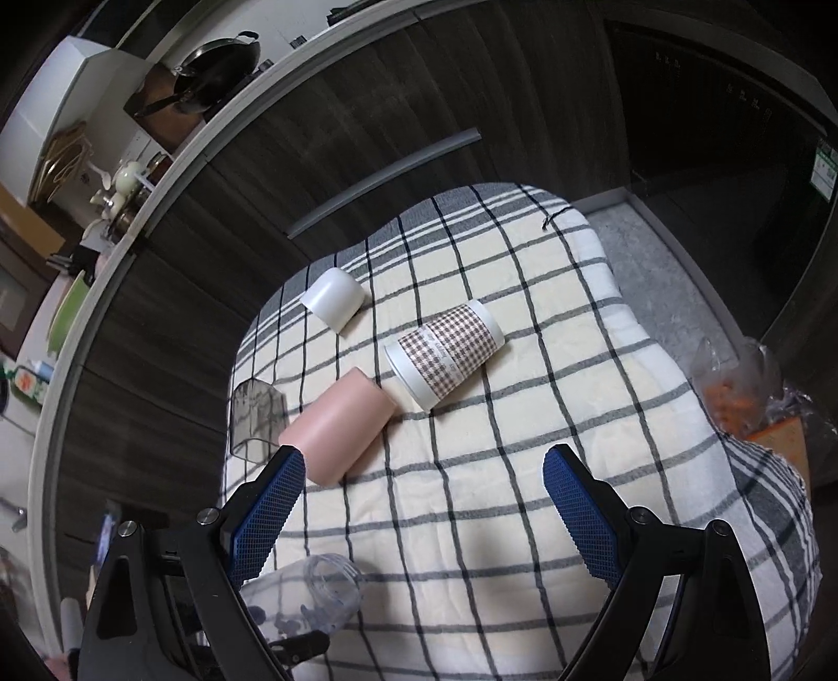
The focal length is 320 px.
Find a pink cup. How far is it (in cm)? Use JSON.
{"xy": [333, 431], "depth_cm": 26.9}
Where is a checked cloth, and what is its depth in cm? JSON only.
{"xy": [481, 587], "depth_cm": 20.5}
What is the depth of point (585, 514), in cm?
7.5
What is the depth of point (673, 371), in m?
0.209
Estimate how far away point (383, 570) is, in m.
0.244
